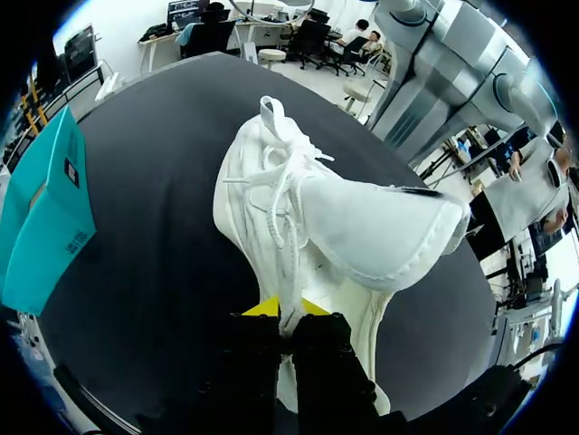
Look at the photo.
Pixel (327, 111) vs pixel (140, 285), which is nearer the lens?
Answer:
Between pixel (327, 111) and pixel (140, 285), the one closer to the camera is pixel (140, 285).
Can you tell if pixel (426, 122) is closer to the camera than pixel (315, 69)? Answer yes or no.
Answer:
Yes
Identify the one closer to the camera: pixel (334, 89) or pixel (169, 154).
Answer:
Of pixel (334, 89) and pixel (169, 154), the shallower in depth is pixel (169, 154).
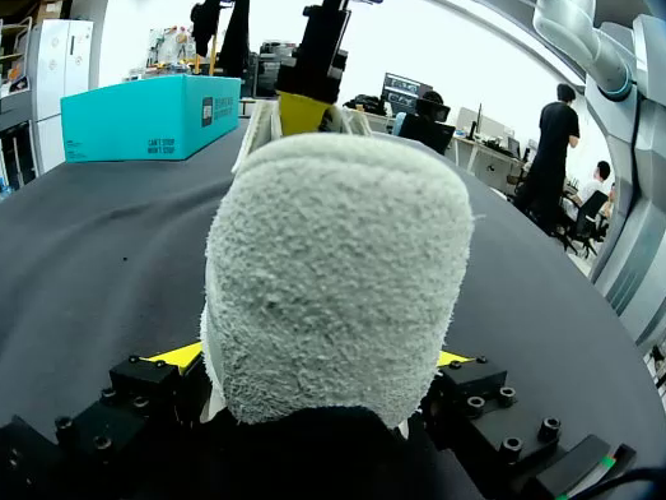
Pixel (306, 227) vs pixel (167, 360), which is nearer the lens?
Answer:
Between pixel (306, 227) and pixel (167, 360), the one closer to the camera is pixel (306, 227).
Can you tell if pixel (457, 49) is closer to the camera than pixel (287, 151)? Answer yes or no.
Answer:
No
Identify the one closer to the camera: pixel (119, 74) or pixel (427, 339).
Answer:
Of pixel (119, 74) and pixel (427, 339), the shallower in depth is pixel (427, 339).
